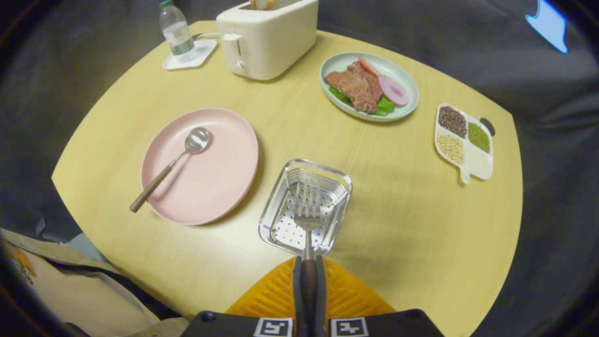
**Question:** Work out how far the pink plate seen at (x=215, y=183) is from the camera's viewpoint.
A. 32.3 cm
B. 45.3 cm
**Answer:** A

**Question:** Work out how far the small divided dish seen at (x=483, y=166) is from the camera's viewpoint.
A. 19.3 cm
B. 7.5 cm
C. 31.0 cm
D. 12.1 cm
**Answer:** C

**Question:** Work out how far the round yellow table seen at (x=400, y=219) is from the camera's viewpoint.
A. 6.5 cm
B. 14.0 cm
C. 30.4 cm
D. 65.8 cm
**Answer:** C

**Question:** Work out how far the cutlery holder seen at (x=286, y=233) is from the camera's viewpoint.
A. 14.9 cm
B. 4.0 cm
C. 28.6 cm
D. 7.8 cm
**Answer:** C

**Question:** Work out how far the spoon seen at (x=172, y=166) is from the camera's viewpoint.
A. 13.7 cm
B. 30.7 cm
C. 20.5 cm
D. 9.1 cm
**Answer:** B

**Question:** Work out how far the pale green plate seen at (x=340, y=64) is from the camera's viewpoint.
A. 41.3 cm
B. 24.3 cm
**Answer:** A

